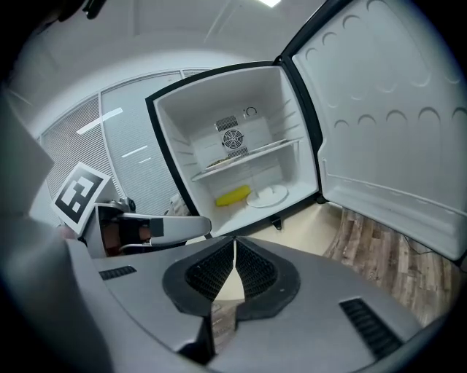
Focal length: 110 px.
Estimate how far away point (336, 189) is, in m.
0.211
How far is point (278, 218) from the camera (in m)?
0.315
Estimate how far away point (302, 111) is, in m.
0.248
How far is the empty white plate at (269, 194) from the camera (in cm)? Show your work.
Real size ~ 15.2 cm
Opposite edges: (248, 205), (288, 189)
Size in pixels = sqrt((288 - 248)**2 + (205 - 189)**2) = 43 px
Depth = focal length * real size / size in pixels = 110 * 15.2 / 43 = 38.9 cm
